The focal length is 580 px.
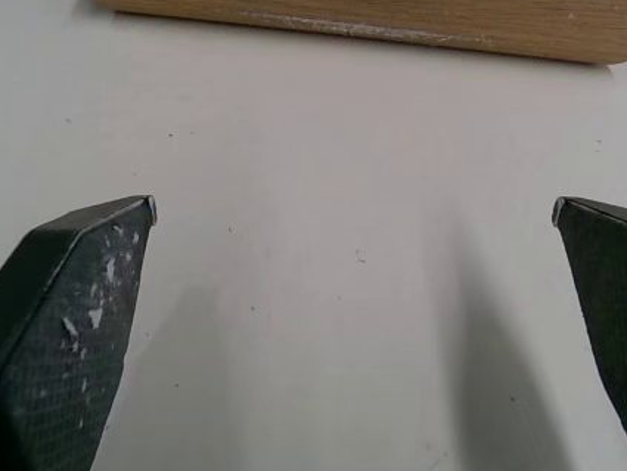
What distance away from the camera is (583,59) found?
0.19 m

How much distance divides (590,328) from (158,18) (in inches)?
5.91

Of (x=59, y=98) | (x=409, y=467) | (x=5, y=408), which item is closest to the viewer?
(x=5, y=408)

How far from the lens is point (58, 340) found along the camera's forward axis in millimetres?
65

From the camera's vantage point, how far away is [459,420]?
10.8cm

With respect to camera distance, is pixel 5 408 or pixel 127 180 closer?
pixel 5 408

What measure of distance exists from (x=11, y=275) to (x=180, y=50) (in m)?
0.12

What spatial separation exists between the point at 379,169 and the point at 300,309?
0.154ft

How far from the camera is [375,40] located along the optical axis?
0.614ft

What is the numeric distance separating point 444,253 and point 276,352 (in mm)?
45

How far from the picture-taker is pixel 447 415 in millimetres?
108

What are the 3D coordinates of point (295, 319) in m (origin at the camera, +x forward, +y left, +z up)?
(0.116, 0.003, -0.016)

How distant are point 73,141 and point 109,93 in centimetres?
2.0

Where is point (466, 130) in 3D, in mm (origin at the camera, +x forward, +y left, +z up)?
(164, -44, 30)

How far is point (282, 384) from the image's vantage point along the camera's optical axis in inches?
4.21

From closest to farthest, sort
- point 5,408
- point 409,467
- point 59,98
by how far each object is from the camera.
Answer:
point 5,408
point 409,467
point 59,98

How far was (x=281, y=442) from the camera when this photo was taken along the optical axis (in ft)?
0.33

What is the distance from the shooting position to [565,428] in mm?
107

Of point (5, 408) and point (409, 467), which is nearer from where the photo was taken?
point (5, 408)

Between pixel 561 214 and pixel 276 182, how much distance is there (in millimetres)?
65

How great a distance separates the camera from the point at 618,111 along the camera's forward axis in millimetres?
183

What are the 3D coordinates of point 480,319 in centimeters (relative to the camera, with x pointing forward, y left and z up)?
(12.1, -3.4, -1.7)
